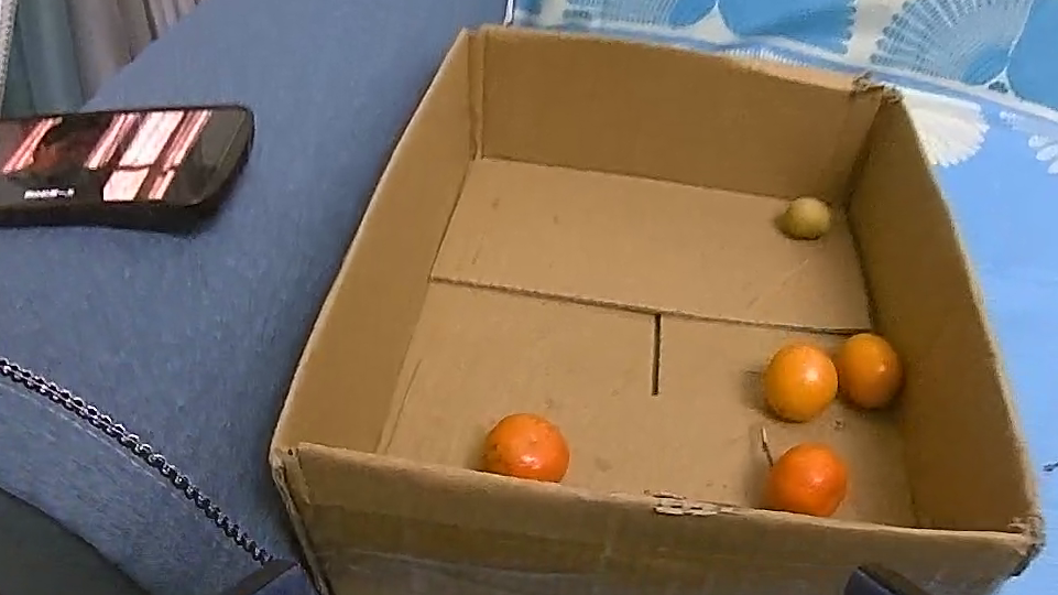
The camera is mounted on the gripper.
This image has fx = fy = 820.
Using the orange @ <799, 378> as the anchor, say whether the phone is right or left of it in the image.
left
In relation to the cardboard box @ <573, 249>, is the small yellow-green fruit @ <805, 219> right or left in the image?
right
Seen from the camera, does the small yellow-green fruit @ <805, 219> appear farther or closer than the phone?
farther
Is the gripper opening of 20mm too narrow to fit around the orange @ <799, 378>? True or false?
true
Taking the phone as the reference, is the cardboard box @ <573, 249> closer or farther from the camera's point of view?
farther
